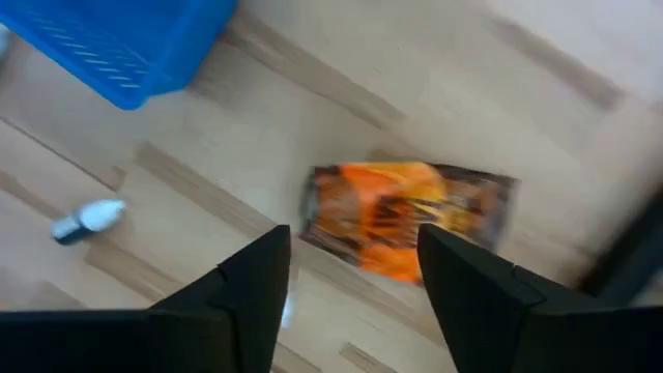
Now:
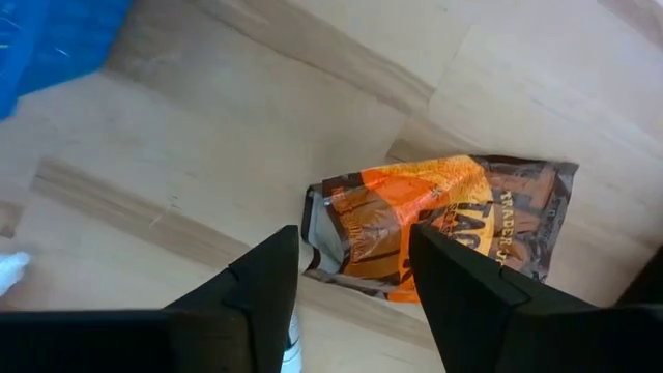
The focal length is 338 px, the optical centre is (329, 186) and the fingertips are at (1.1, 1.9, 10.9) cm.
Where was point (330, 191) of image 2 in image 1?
[319, 175]
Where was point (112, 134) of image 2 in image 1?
[187, 129]
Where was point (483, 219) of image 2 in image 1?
[438, 214]
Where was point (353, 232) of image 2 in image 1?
[326, 199]
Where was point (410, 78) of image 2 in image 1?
[388, 106]
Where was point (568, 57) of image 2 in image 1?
[506, 97]
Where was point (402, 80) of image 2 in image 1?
[381, 107]
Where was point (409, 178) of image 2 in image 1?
[377, 174]
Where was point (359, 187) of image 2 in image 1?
[339, 175]
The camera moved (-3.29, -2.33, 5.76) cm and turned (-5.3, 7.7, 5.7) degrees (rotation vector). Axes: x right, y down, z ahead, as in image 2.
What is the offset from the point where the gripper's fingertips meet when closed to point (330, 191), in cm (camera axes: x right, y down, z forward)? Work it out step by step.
Match in image 1: (319, 175)
Lens distortion: small
Without the rotation = (319, 175) rotated by (5.3, -7.7, -5.7) degrees = (270, 147)
Parallax in x = 270 - 330 = -60 px
Pixels from centre = 270 - 329 = -59 px
Depth = (focal length · move right - pixels from centre · move ahead) / parallax = (338 · (-3.29) - (-59) · 5.76) / (-60) = (-1112.02 - (-339.84)) / (-60) = -772.18 / (-60) = 12.9 cm
Right of the camera = (x - centre x) · depth / focal length = (330 - 329) · 12.9 / 338 = 0.0 cm
Down from the camera = (y - centre y) · depth / focal length = (191 - 186) · 12.9 / 338 = 0.2 cm
Offset = (right, down, depth) - fingertips = (0.0, 0.2, 12.9) - (1.1, 1.9, 10.9) = (-1.1, -1.7, 2.0) cm
If I closed now, would that point be between the fingertips? no
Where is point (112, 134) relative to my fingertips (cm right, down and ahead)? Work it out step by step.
Match in image 1: (187, 129)
Lens distortion: small
Without the rotation = (187, 129) rotated by (5.3, -7.7, -5.7) degrees = (119, 109)
Parallax in y = 109 - 134 = -25 px
Pixels from centre = 109 - 186 = -77 px
Depth = (focal length · move down - pixels from centre · move ahead) / parallax = (338 · (-2.33) - (-77) · 5.76) / (-25) = (-787.54 - (-443.52)) / (-25) = -344.02 / (-25) = 13.8 cm
Right of the camera ≈ -9.0 cm
Down from the camera ≈ -2.2 cm
Offset = (right, down, depth) - fingertips = (-9.0, -2.2, 13.8) - (1.1, 1.9, 10.9) = (-10.1, -4.1, 2.9) cm
If I closed now, would that point be between the fingertips? no
